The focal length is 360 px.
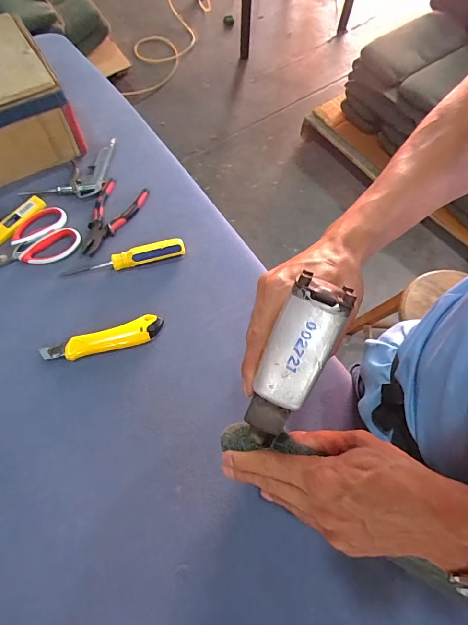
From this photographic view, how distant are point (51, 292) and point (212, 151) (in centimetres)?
141.0

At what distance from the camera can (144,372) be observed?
1.658ft

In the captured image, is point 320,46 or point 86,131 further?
point 320,46

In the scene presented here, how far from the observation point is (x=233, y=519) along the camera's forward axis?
436 mm

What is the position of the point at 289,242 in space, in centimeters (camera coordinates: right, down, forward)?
(23.0, -29.0, 148.9)

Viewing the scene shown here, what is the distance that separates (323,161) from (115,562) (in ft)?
5.364

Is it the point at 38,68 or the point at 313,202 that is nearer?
the point at 38,68

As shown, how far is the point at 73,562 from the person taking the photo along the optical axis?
1.372ft

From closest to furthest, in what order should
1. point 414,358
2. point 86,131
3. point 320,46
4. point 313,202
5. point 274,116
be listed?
point 414,358
point 86,131
point 313,202
point 274,116
point 320,46

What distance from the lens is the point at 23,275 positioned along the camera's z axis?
22.06 inches

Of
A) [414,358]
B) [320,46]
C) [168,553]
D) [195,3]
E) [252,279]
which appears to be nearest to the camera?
[414,358]

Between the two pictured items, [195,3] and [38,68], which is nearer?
[38,68]

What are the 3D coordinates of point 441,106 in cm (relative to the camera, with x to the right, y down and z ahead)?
(18.5, -18.3, 31.8)

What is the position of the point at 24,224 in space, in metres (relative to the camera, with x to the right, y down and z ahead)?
(-0.343, -0.143, 0.588)

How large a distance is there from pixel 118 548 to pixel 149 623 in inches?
3.24

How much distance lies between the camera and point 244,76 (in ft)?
6.329

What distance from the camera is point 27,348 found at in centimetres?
51.1

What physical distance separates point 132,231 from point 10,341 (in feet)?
0.799

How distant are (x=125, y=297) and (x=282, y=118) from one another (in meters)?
1.622

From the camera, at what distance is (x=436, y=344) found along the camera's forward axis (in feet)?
1.130

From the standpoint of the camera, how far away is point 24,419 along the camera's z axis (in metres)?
0.479

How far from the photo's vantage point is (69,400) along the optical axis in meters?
0.489

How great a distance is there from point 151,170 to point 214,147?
1.224 m
